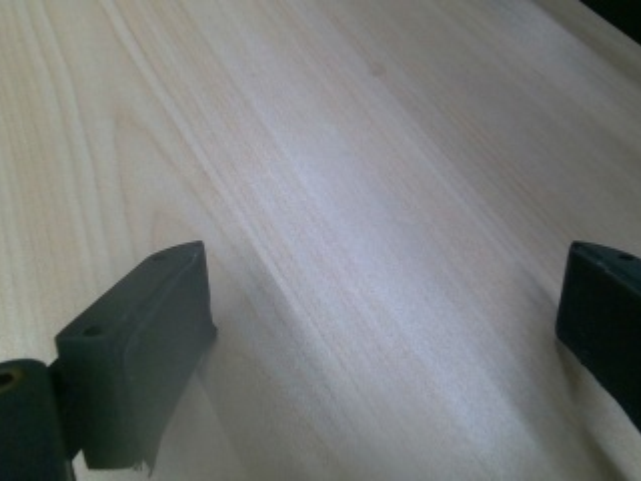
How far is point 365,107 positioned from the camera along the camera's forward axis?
134mm

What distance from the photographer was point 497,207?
114mm

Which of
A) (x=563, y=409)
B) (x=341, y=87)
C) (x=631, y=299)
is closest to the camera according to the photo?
(x=631, y=299)

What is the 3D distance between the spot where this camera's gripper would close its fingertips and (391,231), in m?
0.009

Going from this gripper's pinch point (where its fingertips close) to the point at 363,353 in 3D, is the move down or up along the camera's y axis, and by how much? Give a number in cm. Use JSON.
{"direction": "down", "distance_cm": 1.9}

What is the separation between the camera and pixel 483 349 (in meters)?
0.096

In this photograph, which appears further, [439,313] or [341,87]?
[341,87]

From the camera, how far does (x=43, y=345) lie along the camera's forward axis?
104 mm

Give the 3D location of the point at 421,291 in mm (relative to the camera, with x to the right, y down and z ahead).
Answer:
(25, 12, 104)

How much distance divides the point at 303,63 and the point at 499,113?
66 mm

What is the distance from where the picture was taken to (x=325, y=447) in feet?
0.293

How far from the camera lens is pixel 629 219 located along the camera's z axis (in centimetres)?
10.9

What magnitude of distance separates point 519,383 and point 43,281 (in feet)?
0.382

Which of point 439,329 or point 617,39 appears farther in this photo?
point 617,39

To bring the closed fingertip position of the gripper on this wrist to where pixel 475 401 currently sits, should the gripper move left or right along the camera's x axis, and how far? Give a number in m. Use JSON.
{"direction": "right", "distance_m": 0.018}

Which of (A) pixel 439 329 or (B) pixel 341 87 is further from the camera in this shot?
(B) pixel 341 87

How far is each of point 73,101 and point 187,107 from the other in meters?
0.038

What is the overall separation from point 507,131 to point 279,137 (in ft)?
0.223

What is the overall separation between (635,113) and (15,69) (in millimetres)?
202

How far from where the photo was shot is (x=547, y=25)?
0.484ft

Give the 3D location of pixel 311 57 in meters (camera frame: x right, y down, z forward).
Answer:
(-0.003, -0.062, 0.147)

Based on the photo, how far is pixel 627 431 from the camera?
8.6 cm

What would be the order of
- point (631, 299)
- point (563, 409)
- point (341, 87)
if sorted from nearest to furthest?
point (631, 299), point (563, 409), point (341, 87)

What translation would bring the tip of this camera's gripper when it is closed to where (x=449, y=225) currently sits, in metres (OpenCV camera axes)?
(0.018, -0.010, 0.001)

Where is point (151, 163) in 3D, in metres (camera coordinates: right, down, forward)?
(-0.049, -0.022, 0.129)

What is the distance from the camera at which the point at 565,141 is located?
0.123m

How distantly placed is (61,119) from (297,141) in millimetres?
75
